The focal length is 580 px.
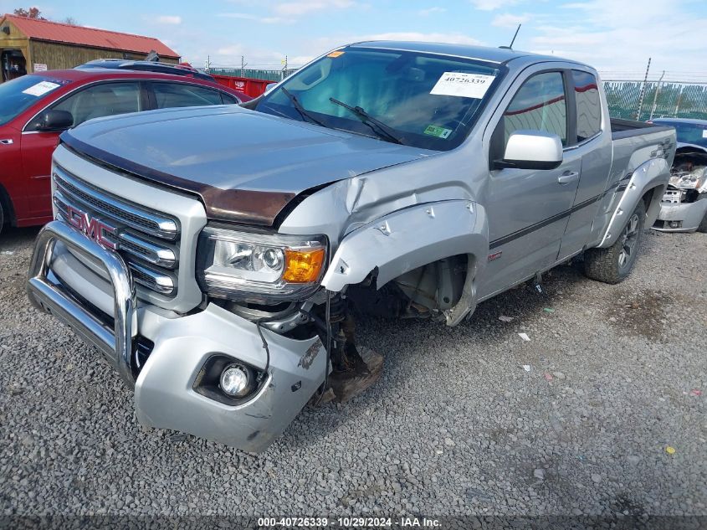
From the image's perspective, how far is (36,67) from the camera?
59.5ft

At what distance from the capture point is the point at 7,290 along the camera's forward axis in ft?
13.6

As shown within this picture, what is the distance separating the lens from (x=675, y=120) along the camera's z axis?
9266 millimetres

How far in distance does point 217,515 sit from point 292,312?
86cm

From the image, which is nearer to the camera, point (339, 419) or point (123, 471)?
point (123, 471)

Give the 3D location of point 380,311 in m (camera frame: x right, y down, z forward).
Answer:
(0.16, 0.28, 3.45)

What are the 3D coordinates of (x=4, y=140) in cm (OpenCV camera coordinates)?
(-285, -102, 477)

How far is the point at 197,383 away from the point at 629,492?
79.2 inches

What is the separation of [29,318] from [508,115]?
320 centimetres

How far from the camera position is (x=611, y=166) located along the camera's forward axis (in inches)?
178

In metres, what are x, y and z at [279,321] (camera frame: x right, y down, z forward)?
(-0.28, 0.22, 2.26)

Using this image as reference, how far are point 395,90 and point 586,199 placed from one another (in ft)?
5.75

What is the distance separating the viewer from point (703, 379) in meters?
3.82

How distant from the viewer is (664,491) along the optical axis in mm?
2713

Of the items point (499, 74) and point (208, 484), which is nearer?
point (208, 484)

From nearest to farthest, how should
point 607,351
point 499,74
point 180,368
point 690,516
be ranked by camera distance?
point 180,368
point 690,516
point 499,74
point 607,351

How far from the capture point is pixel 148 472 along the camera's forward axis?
2502 millimetres

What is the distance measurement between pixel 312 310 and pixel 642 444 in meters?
1.96

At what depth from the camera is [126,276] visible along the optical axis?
7.21ft

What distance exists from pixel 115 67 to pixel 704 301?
6.87 m

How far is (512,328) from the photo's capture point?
14.3ft

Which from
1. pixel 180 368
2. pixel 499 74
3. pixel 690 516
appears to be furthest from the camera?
pixel 499 74
